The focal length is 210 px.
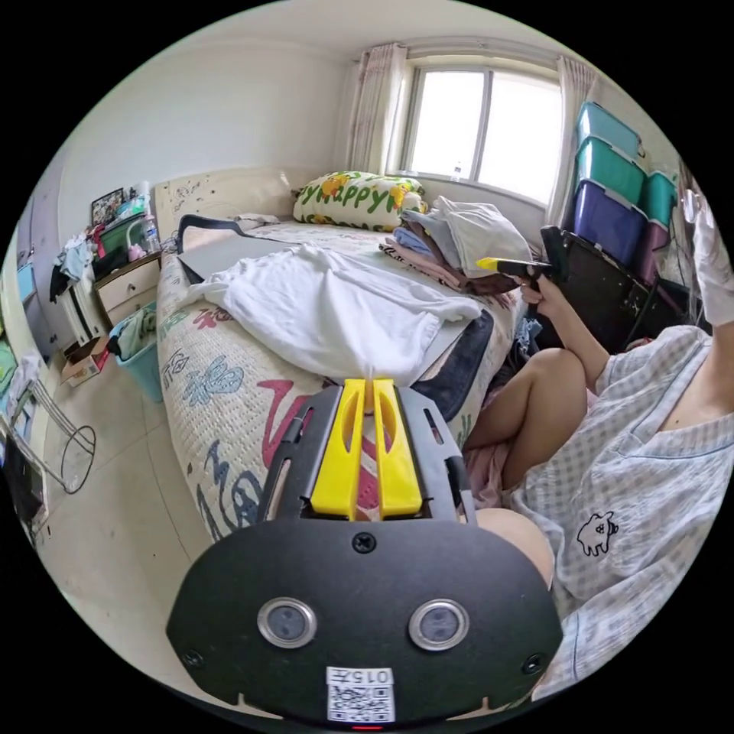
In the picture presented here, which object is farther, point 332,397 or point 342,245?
point 342,245

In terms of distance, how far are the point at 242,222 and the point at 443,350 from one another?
69.56 inches

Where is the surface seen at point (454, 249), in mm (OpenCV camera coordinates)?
(262, -395, 579)

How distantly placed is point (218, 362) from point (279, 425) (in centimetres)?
16.4

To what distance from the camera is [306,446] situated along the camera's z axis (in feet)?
0.260

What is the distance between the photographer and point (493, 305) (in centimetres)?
57.0

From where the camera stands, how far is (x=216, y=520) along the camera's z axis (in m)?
0.147

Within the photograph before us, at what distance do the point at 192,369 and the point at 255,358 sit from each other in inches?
4.28

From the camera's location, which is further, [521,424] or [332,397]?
[521,424]

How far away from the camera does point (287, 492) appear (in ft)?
0.205

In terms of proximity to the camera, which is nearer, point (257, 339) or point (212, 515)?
point (212, 515)

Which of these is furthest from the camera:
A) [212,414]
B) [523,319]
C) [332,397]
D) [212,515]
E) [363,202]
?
[363,202]

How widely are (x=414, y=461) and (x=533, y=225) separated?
1873mm

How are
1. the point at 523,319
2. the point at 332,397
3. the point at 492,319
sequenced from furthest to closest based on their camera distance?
the point at 523,319 > the point at 492,319 > the point at 332,397

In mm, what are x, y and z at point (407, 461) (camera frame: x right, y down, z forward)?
(13, 32, 75)

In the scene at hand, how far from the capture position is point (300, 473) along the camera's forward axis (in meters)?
0.069

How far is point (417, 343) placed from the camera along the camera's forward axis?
1.018 feet

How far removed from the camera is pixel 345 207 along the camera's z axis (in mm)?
1319

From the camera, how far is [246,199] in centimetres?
138.2

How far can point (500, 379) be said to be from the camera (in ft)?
2.533

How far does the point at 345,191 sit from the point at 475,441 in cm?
179.9

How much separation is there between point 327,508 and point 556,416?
0.537 meters

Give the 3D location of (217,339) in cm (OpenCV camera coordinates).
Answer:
(-26.3, -6.1, 31.0)
